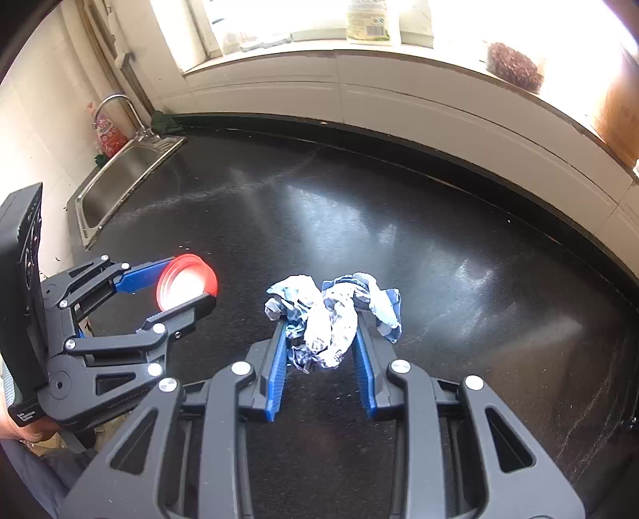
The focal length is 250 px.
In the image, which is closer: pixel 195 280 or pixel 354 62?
pixel 195 280

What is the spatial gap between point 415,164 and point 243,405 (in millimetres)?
354

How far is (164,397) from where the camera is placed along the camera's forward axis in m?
0.055

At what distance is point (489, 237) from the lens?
25.5 centimetres

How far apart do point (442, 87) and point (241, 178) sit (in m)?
0.330

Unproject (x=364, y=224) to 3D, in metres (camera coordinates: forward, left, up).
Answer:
(0.290, -0.052, 0.046)

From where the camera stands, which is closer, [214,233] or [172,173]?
[214,233]

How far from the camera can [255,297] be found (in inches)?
10.35

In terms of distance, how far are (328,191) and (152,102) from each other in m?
0.814

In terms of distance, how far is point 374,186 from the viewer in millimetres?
320

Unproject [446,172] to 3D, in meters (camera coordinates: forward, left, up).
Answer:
(0.295, -0.176, 0.127)

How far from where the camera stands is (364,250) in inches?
10.73

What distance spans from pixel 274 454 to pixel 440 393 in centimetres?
19.7

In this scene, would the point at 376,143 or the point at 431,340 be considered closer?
the point at 431,340

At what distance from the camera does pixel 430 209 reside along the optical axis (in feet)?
0.945

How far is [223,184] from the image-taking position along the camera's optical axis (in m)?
0.375

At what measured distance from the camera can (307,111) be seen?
1.193ft

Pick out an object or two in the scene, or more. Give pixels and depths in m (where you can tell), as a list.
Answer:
- curved tap (135, 115): 0.641 m
- crumpled wrapper (332, 315): 0.112 m
- steel sink (120, 180): 0.514 m
- red-printed bottle (108, 136)
- lid (187, 288): 0.159 m
